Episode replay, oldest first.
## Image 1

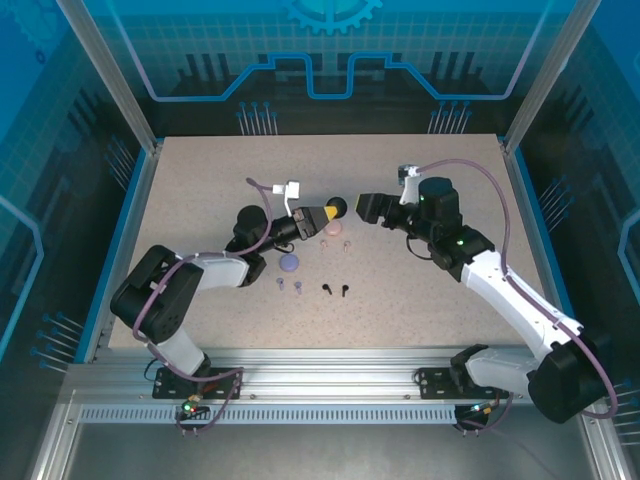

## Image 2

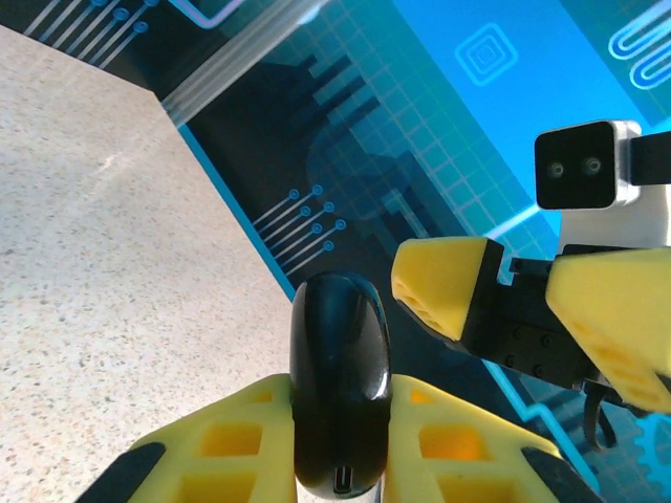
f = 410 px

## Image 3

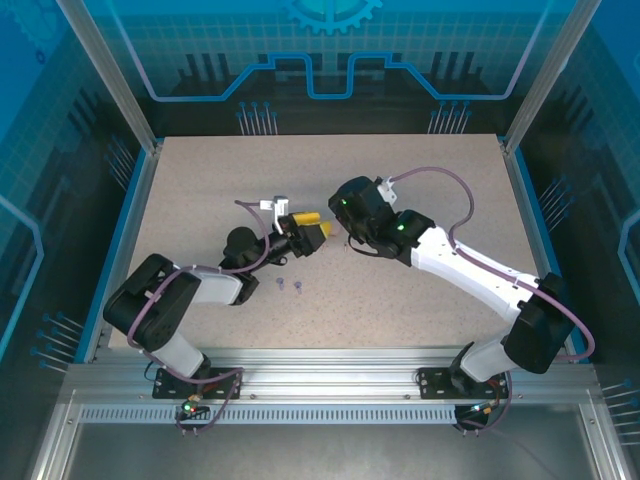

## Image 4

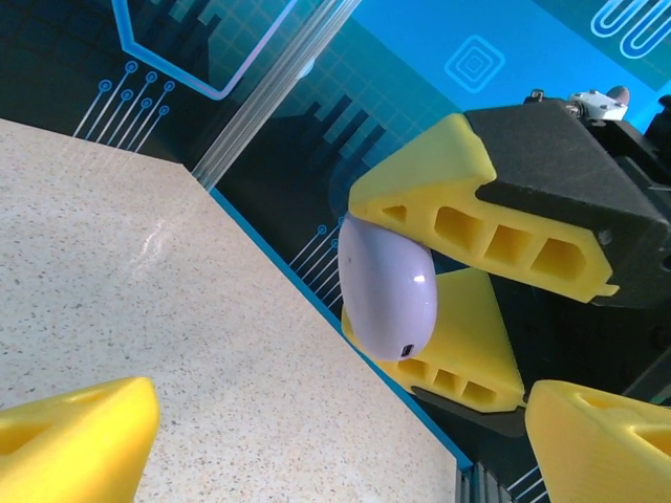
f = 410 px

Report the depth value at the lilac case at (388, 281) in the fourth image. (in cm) 10
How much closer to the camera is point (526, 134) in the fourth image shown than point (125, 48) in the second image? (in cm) 47
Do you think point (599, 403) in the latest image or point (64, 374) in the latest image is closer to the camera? point (599, 403) in the latest image
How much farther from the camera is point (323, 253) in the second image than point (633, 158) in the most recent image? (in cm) 61
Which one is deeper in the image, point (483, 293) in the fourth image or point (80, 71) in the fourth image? point (80, 71) in the fourth image
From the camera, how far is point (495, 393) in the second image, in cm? 68
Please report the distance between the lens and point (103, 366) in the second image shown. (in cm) 30
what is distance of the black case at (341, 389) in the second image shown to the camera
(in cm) 7
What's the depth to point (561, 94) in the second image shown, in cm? 61
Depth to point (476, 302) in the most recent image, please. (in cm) 15
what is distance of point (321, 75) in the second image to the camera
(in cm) 69
